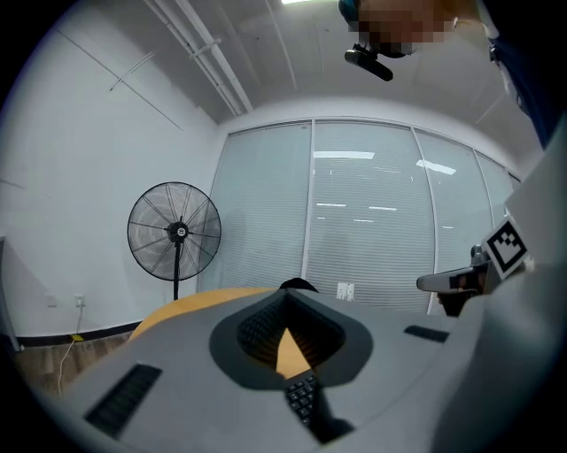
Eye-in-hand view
Work out which of point column 214, row 161 and the standing fan seen at column 174, row 233 is closer to the camera. Answer: The standing fan seen at column 174, row 233
Work out which of point column 390, row 264 and point column 182, row 296 is closer to the camera. Answer: Point column 390, row 264
Looking at this photo, what's the depth of point column 386, row 165? Roughly is fine. Answer: Approx. 92 cm
